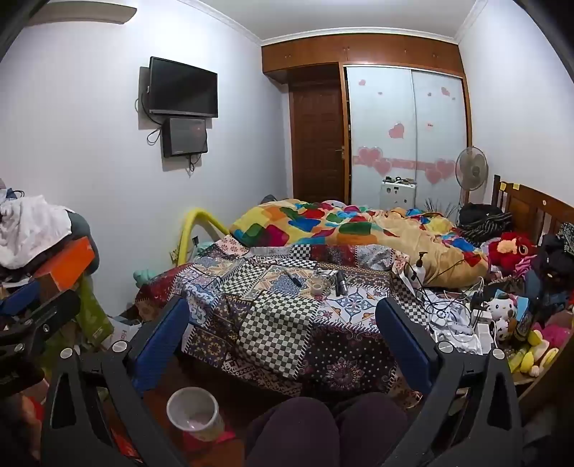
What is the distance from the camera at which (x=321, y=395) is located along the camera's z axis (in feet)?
1.596

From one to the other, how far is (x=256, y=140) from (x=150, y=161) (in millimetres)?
1476

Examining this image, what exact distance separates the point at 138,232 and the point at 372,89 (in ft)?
8.678

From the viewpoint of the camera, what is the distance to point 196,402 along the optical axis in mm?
626

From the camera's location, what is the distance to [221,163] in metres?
1.937

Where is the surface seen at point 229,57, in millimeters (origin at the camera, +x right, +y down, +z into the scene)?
(-524, -1859, 1679)

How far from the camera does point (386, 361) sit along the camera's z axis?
1.494 feet

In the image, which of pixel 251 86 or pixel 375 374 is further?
pixel 251 86

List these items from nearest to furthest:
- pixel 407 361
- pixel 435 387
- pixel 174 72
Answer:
pixel 435 387 → pixel 407 361 → pixel 174 72

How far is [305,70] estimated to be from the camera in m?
2.244

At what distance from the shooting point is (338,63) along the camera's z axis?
6.366 ft

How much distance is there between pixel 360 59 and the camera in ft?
5.902

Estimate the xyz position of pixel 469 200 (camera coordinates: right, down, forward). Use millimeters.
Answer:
(2100, -406, 1762)

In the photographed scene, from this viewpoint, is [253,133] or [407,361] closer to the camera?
[407,361]

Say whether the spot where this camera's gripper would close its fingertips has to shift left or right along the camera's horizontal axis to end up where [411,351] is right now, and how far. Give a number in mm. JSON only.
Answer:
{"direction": "right", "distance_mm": 56}

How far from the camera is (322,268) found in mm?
832

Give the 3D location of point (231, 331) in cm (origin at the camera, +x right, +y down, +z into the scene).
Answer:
(-14.7, 28.4, 61.9)

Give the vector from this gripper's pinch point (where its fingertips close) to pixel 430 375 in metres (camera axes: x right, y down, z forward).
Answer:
(0.059, 0.019, -0.068)

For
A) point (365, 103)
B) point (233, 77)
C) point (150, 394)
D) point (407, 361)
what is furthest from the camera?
point (365, 103)

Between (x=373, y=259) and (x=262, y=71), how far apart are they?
2734mm

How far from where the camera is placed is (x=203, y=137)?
155.9 cm

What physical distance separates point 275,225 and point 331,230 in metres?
0.324

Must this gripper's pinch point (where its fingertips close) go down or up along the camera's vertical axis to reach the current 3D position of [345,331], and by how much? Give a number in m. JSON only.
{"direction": "down", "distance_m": 0.212}

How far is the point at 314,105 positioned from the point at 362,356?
10.559ft

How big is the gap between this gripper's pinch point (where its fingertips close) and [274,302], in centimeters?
55.6

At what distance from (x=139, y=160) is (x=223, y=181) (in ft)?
3.021

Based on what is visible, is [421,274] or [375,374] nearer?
[375,374]
